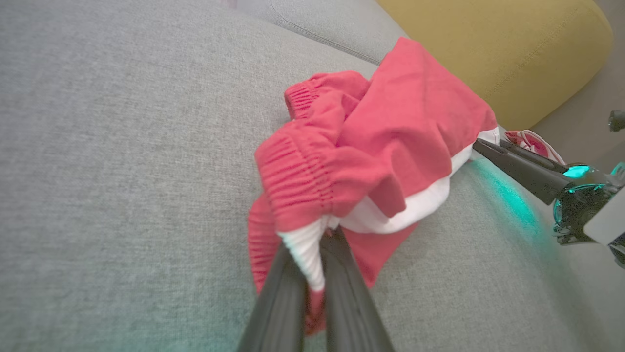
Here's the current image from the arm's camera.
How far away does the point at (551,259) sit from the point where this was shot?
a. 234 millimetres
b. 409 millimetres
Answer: a
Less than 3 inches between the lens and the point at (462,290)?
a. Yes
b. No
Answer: b
